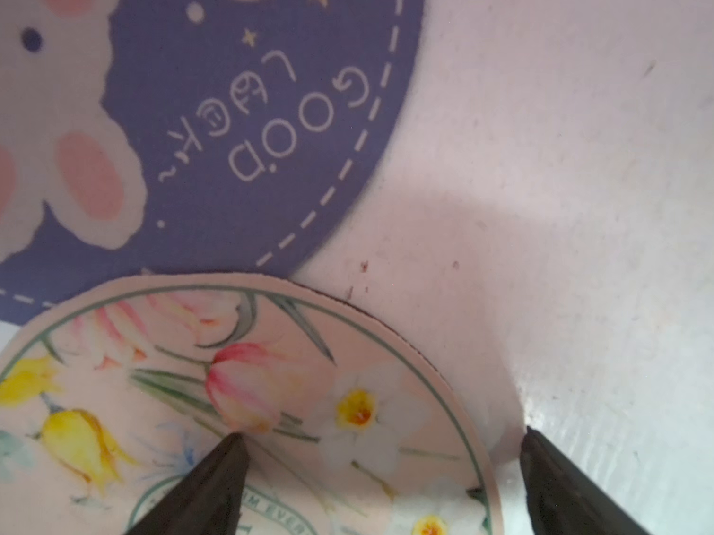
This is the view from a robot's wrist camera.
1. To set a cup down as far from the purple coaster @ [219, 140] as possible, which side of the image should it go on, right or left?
Right.
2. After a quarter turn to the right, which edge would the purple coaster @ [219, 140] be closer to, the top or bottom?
Top.
